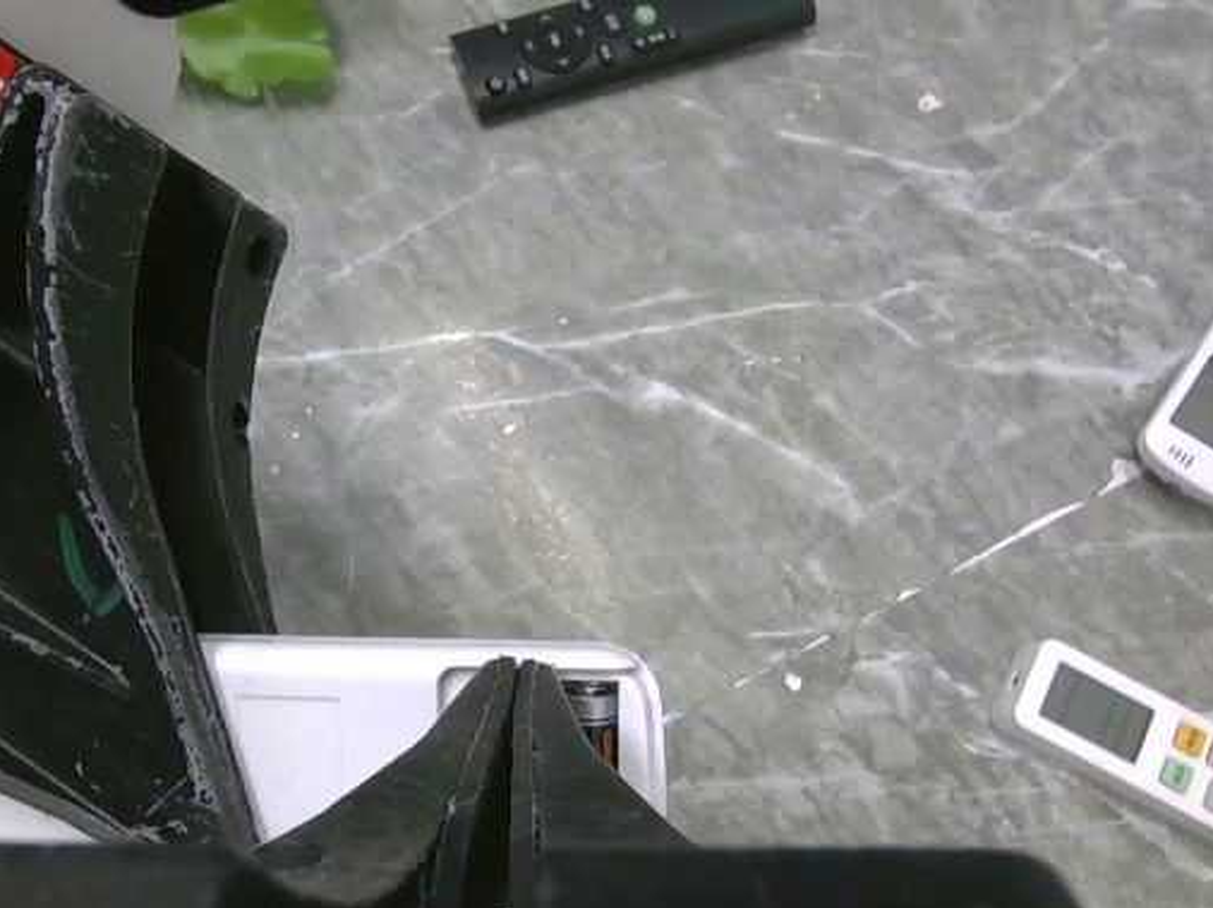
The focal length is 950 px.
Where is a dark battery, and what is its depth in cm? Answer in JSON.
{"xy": [593, 700], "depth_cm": 14.7}
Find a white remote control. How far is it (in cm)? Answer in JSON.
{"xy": [1067, 705], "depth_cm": 33.1}
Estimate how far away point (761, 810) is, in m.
0.338
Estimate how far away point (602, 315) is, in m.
0.375
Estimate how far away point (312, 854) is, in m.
0.076
